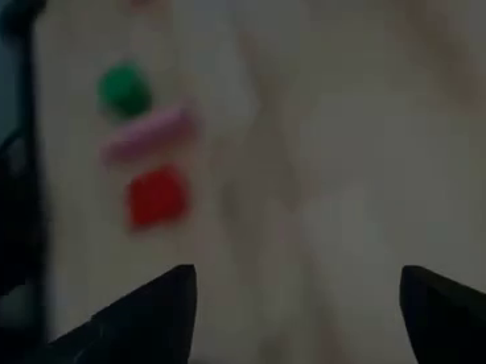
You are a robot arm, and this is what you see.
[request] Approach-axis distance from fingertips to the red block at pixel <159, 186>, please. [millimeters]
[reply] Roughly 195 mm.
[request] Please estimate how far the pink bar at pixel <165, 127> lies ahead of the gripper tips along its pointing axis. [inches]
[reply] 8.9 in more.
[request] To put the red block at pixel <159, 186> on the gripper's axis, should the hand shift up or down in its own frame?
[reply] It's down.
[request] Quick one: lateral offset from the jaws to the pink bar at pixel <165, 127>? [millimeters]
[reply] Close to 82 mm left.
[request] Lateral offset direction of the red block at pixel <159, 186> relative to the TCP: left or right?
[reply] I'm going with left.
